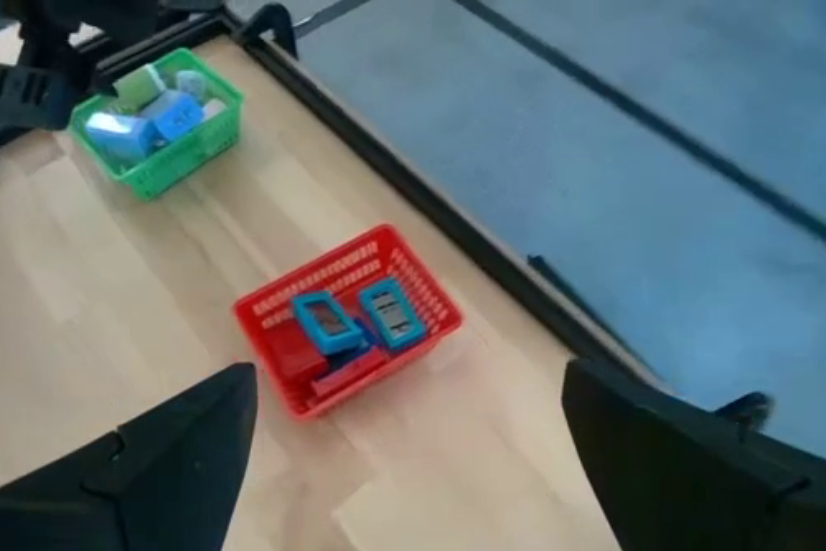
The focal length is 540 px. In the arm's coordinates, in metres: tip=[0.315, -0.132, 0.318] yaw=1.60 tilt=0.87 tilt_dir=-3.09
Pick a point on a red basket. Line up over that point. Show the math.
Red basket: pixel (375, 256)
Where the gripper would land: (395, 535)
Error right in the picture ≈ -0.013 m
Error up in the picture ≈ 0.223 m
Picture right, in the arm's axes = (cos(yaw), sin(yaw)) = (cos(1.60), sin(1.60)) = (-0.029, 1.000)
Picture up, in the arm's axes = (-sin(yaw), cos(yaw)) = (-1.000, -0.029)
Move = error right · picture right + error up · picture up = -0.013 · (-0.029, 1.000) + 0.223 · (-1.000, -0.029) = (-0.223, -0.019) m
Target = tip + move = (0.315, -0.132) + (-0.223, -0.019) = (0.092, -0.151) m
Distance to move = √((-0.223)² + (-0.019)²) = 0.224 m
Lined up before moving (within 0.02 m)? 0.224 ≥ 0.02, so no
